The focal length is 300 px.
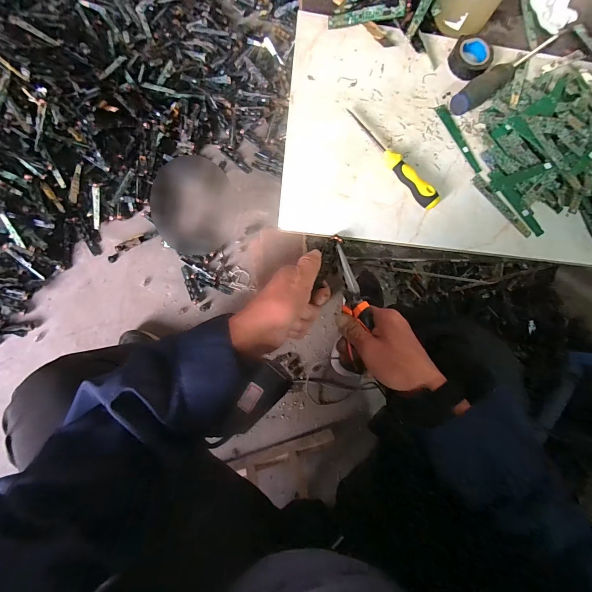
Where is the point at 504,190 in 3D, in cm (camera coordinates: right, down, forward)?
(25.9, -13.1, 37.8)

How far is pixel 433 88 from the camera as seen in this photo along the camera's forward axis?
0.390 m

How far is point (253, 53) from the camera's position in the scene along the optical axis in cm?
80.3

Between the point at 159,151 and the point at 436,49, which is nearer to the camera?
the point at 436,49

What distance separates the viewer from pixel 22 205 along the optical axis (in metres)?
0.648

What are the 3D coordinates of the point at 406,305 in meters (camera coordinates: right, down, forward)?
(0.288, 0.025, 0.789)

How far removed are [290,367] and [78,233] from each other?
0.594 metres

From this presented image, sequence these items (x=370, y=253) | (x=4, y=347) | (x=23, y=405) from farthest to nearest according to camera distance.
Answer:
1. (x=4, y=347)
2. (x=370, y=253)
3. (x=23, y=405)

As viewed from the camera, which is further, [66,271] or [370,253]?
[66,271]

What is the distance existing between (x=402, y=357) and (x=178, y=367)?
0.681ft

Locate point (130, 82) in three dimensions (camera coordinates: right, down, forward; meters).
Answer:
(-0.396, -0.509, 0.726)

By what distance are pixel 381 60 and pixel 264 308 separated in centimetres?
35.6

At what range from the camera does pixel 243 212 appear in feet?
2.657

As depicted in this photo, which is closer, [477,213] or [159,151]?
[477,213]

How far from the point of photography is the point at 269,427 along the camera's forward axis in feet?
2.325

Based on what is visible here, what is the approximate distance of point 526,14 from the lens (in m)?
0.430

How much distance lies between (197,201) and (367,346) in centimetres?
64.7

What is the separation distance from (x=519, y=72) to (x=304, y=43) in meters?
0.288

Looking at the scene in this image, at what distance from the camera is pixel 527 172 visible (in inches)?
14.75

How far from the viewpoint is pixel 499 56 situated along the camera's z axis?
411 millimetres

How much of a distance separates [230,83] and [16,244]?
0.638 metres

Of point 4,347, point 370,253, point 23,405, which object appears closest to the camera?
point 23,405

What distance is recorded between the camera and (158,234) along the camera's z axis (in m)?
0.745
